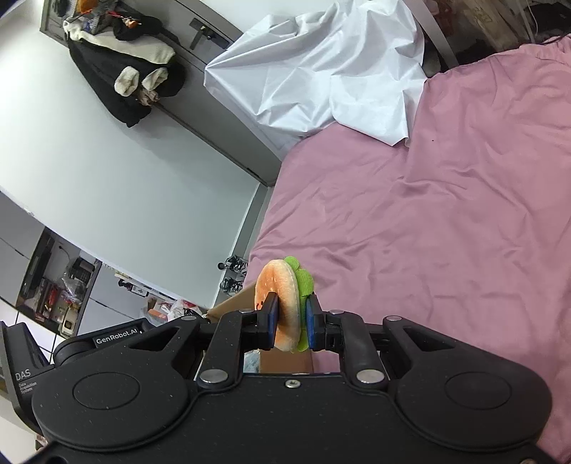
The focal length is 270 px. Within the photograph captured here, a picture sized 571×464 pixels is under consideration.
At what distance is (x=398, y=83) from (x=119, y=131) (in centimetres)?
134.5

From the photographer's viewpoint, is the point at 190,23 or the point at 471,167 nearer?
the point at 471,167

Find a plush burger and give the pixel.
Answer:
(281,296)

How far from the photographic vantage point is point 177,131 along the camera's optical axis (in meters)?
1.369

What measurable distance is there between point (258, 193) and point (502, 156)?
61.26 inches

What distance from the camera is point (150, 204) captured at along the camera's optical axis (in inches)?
48.94

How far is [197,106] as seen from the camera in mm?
1248

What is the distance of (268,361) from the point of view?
0.278 metres

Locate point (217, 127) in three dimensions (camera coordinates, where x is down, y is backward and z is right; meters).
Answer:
(-0.610, -1.379, -0.427)

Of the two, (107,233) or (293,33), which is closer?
(293,33)

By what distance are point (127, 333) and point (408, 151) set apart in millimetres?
402

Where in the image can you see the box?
[232,303]

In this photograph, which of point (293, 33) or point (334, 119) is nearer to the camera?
point (334, 119)

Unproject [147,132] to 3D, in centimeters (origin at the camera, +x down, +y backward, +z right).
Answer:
(-56.8, -124.1, -80.4)

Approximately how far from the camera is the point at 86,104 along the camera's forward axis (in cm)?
97.8

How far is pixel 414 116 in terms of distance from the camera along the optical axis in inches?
14.93

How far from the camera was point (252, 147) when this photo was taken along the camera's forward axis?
57.84 inches

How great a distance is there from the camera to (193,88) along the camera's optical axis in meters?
1.136

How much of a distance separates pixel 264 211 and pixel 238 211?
159mm
